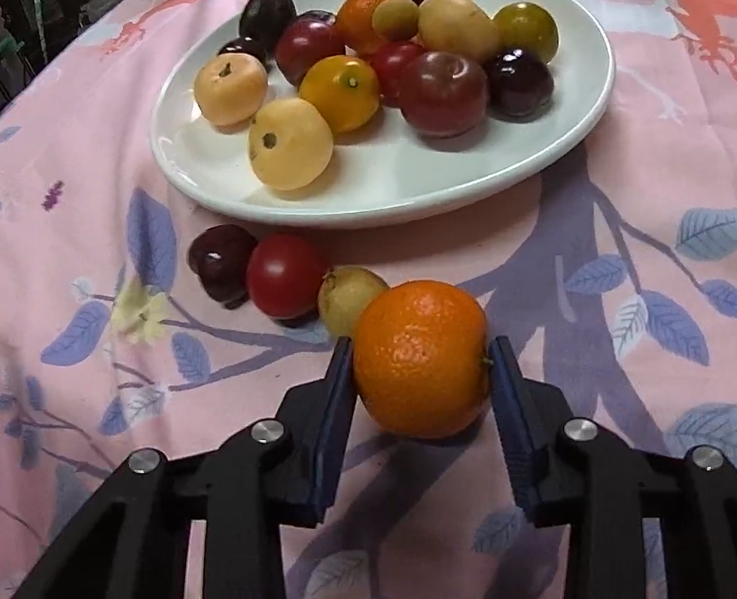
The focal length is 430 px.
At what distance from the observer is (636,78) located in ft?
0.62

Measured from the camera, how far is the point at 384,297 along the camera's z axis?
4.87 inches

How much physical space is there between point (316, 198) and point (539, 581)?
168mm

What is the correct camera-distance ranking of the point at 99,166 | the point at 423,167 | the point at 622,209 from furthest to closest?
the point at 99,166 → the point at 423,167 → the point at 622,209

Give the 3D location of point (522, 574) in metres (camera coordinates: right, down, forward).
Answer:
(0.042, 0.086, 0.106)

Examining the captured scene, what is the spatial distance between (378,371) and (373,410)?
13 millimetres

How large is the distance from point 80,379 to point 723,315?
27.5 centimetres

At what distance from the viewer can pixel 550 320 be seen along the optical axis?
0.469 feet

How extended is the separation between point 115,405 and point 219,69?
0.18m

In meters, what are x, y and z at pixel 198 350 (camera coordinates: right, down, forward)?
(-0.069, 0.022, 0.167)

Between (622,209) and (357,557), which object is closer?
(357,557)

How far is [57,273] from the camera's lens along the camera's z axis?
0.682 feet

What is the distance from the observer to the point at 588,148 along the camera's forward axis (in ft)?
0.56

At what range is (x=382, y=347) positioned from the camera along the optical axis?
114mm

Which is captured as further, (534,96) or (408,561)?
(534,96)

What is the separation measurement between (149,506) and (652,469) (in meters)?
0.09

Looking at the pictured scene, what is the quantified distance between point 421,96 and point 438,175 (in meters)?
0.04

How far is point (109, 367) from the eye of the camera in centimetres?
17.0

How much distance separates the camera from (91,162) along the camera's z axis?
10.13 inches

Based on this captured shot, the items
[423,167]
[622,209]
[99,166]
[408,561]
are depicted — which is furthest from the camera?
[99,166]

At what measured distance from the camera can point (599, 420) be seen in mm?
123

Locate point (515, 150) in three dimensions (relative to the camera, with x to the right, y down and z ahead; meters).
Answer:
(0.064, -0.065, 0.174)
